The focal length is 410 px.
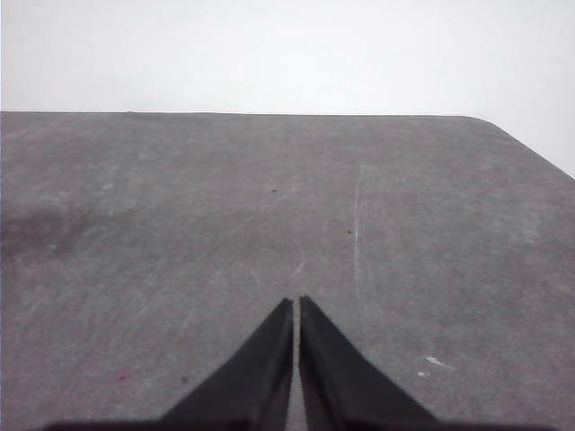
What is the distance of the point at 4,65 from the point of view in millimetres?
649

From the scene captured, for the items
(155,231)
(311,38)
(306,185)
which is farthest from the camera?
(311,38)

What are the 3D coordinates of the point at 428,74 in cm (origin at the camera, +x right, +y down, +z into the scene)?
(22.0, -23.3, 67.6)

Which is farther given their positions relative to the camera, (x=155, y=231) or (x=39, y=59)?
(x=39, y=59)

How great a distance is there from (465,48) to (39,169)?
64.1 cm

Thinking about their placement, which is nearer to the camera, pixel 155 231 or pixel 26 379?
pixel 26 379

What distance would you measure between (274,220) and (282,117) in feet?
1.112

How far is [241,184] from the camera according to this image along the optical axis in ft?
1.548

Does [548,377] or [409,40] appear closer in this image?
[548,377]

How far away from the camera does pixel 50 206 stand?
41.6 cm

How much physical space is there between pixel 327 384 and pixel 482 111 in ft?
2.428

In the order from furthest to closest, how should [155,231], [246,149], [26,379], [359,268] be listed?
[246,149]
[155,231]
[359,268]
[26,379]

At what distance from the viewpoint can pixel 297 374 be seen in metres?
0.242

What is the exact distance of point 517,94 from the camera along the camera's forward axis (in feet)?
2.286

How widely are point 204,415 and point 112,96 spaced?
0.715 m

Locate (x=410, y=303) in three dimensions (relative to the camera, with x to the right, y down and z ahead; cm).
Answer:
(8.7, 6.8, 30.8)

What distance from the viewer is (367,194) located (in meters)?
0.460

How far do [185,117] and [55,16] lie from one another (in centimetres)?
23.6

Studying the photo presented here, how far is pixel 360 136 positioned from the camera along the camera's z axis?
2.040 ft

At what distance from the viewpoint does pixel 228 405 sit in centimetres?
7.0

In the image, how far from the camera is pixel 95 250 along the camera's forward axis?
1.160 ft

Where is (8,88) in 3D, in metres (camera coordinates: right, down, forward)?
(-0.470, -0.207, 0.666)

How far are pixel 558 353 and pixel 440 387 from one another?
0.300 ft
